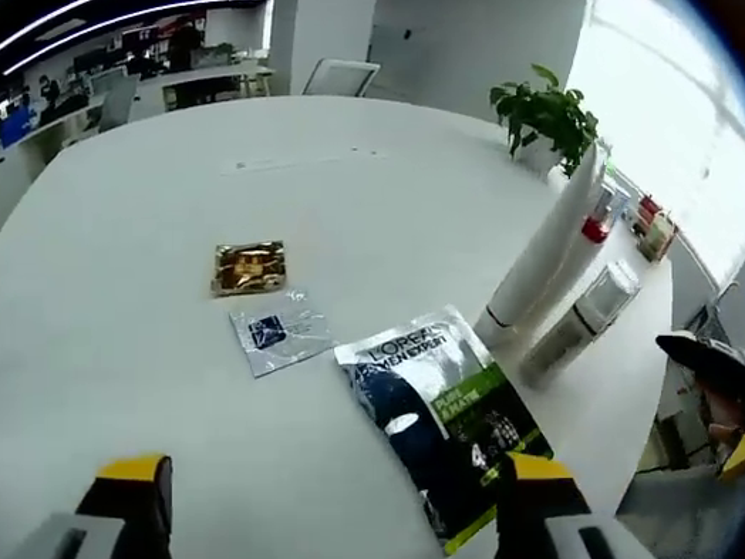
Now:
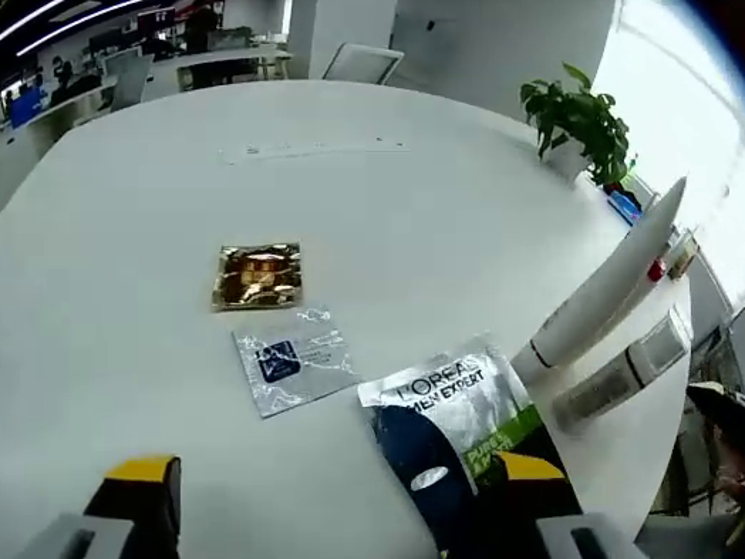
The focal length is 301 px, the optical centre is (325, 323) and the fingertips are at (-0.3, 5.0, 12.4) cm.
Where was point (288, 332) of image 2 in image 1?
[275, 309]
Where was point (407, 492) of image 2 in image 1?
[383, 435]
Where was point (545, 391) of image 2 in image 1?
[509, 355]
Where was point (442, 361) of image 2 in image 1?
[409, 328]
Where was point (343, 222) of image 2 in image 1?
[321, 222]
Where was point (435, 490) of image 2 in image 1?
[409, 433]
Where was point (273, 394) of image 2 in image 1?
[264, 358]
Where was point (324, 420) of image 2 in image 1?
[308, 377]
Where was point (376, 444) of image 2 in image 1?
[353, 394]
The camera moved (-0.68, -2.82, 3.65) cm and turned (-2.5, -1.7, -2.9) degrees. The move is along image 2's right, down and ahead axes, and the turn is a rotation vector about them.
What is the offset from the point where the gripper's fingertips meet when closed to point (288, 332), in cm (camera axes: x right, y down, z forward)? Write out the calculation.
In image 1: (275, 309)
Lens distortion: small
With the camera's turn undone = (275, 309) rotated by (2.5, 1.7, 2.9) degrees = (285, 294)
Shift in y = 294 - 332 = -38 px
Pixels from centre = 294 - 323 = -29 px
Depth = (focal length · move down - pixels from centre · move ahead) / shift = (301 · (-2.82) - (-29) · 3.65) / (-38) = (-848.82 - (-105.85)) / (-38) = -742.97 / (-38) = 19.6 cm
Right of the camera = (x - centre x) · depth / focal length = (288 - 325) · 19.6 / 301 = -2.4 cm
Down from the camera = (y - centre y) · depth / focal length = (332 - 323) · 19.6 / 301 = 0.6 cm
Offset = (right, down, depth) - fingertips = (-2.4, 0.6, 19.6) - (-0.3, 5.0, 12.4) = (-2.1, -4.4, 7.2) cm
Between the fingers? no
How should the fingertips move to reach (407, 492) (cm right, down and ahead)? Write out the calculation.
In image 1: (383, 435)
Lens distortion: too large to triangulate
Depth ≈ 14.2 cm
Right of the camera ≈ 4.5 cm
Down from the camera ≈ 9.3 cm
Offset = (right, down, depth) - fingertips = (4.5, 9.3, 14.2) - (-0.3, 5.0, 12.4) = (4.8, 4.3, 1.8) cm
Between the fingers? no
